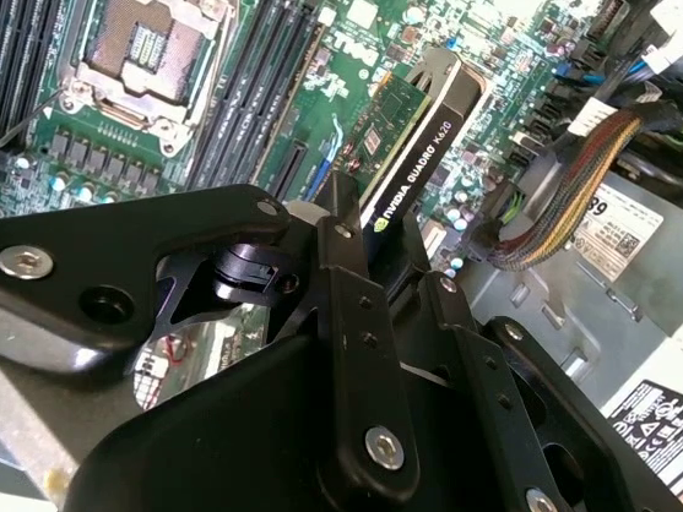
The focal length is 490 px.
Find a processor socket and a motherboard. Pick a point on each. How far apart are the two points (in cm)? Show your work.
Processor socket: pixel (153, 33), depth ≈ 25.2 cm
Motherboard: pixel (134, 67), depth ≈ 25.7 cm
Offset in the image plane ≈ 2.0 cm
Depth offset = 25.7 − 25.2 = 0.5 cm
Total distance = √(offset in the image plane² + depth offset²) = √(2.0² + 0.5²) = 2.1 cm
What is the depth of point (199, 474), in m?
0.06
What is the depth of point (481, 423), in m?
0.08
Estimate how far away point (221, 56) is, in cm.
26.0
